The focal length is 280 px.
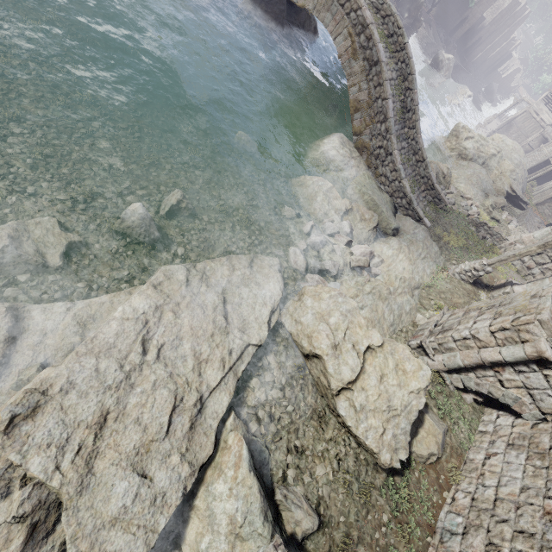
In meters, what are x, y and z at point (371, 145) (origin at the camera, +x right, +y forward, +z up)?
(4.69, 13.59, 6.43)

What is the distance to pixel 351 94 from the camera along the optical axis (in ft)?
42.9

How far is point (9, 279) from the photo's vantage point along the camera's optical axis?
566 centimetres

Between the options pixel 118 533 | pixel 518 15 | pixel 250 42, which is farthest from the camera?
pixel 518 15

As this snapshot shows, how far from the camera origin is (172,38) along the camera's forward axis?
12.0 metres

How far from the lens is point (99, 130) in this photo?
846 centimetres

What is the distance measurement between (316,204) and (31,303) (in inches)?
372

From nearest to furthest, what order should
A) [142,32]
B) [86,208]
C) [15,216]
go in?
1. [15,216]
2. [86,208]
3. [142,32]

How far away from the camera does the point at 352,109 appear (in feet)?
43.7

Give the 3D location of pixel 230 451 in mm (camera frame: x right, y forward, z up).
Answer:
(-851, 5188, -3299)

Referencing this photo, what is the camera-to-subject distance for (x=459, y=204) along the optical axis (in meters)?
18.1

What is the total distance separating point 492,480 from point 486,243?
43.5ft

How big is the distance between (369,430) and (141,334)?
16.5ft

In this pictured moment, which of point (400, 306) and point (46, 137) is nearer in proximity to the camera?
point (46, 137)

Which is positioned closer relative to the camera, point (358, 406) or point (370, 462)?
point (358, 406)

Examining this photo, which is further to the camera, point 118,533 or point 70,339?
point 70,339

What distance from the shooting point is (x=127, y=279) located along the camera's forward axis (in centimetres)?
671

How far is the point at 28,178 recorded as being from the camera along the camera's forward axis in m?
6.86

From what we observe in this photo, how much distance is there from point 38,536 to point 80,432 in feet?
4.09

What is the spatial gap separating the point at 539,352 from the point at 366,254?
5.78 metres

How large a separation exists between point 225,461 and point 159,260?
4973mm

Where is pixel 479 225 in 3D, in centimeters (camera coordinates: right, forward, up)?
(1214, 1642, 300)

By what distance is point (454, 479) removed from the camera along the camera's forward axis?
6.95m
